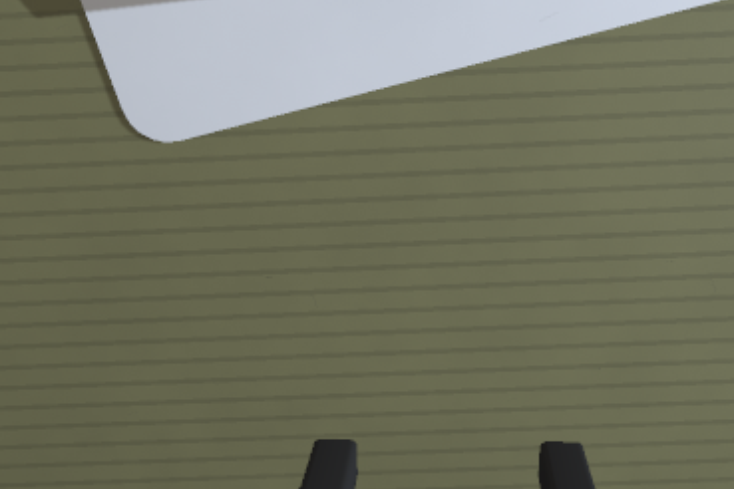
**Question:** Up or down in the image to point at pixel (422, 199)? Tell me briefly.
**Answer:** Looks like up.

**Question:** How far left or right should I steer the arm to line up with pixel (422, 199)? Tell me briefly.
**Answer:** Around 1 cm left.

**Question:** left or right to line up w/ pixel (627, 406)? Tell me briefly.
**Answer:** Right, no doubt.

